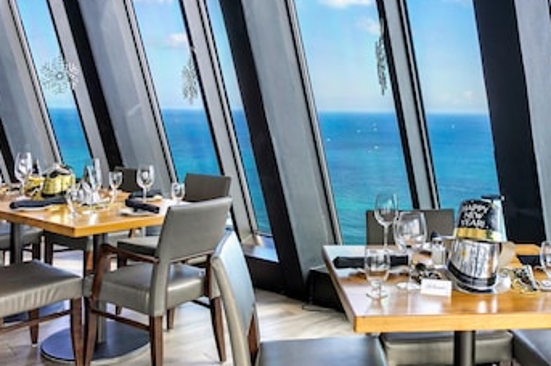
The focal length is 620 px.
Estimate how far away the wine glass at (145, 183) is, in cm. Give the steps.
Endpoints: (145, 166), (145, 198)
Real size ≈ 20.2 cm
Apparent size = 198 - 166 = 32 px
Distance from the camera = focal length × real size / apparent size = 620 × 20.2 / 32 = 391.4 cm
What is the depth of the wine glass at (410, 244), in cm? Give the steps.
Endpoints: (408, 211), (414, 289)
Real size ≈ 28.8 cm
Apparent size = √((414 - 408)² + (289 - 211)²) = 78 px
Distance from the camera = focal length × real size / apparent size = 620 × 28.8 / 78 = 228.9 cm
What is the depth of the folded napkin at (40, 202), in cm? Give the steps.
Endpoints: (9, 204), (66, 200)
Real size ≈ 33.1 cm
Apparent size = √((66 - 9)² + (204 - 200)²) = 57 px
Distance from the camera = focal length × real size / apparent size = 620 × 33.1 / 57 = 360.0 cm
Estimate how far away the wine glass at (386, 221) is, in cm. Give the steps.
Endpoints: (391, 193), (383, 246)
Real size ≈ 21.4 cm
Apparent size = √((391 - 383)² + (246 - 193)²) = 54 px
Distance from the camera = focal length × real size / apparent size = 620 × 21.4 / 54 = 245.7 cm
